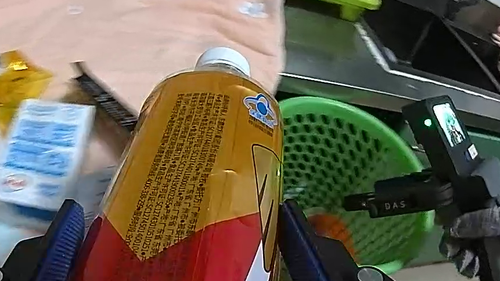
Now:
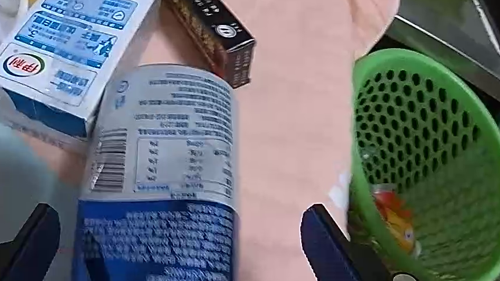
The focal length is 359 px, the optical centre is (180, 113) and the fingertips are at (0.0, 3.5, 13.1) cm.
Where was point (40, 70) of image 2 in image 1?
[27, 185]
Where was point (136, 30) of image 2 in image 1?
[83, 146]
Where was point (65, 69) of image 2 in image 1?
[42, 181]
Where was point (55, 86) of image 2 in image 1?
[39, 194]
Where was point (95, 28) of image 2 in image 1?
[55, 149]
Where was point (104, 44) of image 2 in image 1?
[64, 160]
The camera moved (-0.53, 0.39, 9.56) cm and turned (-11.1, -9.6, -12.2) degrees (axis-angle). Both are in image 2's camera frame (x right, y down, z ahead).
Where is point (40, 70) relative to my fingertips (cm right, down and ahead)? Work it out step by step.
Match in image 1: (27, 185)
Lens distortion: too large to triangulate
Depth ≈ 16.5 cm
Right of the camera ≈ -6.8 cm
Down from the camera ≈ -2.1 cm
Offset = (right, down, depth) - fingertips = (-6.8, -2.1, 16.5) - (0.0, 3.5, 13.1) = (-6.8, -5.6, 3.4) cm
Is that point where the fingertips would close? no
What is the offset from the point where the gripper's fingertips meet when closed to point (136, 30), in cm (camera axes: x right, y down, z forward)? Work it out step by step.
Match in image 1: (83, 146)
Lens distortion: small
Corrected for the turn = (83, 146) rotated by (11.1, 9.6, 12.2) degrees = (147, 62)
Disparity in y = 62 - 30 = 32 px
Pixels from centre = 62 - 113 = -51 px
Depth = (focal length × move down - pixels from centre × move ahead) / disparity = (359 × 0.39 - (-51) × 9.56) / 32 = (140.01 - (-487.56)) / 32 = 627.57 / 32 = 19.6 cm
Right of the camera ≈ -2.5 cm
Down from the camera ≈ -4.7 cm
Offset = (right, down, depth) - fingertips = (-2.5, -4.7, 19.6) - (0.0, 3.5, 13.1) = (-2.5, -8.2, 6.5) cm
Is that point where the fingertips would close? no
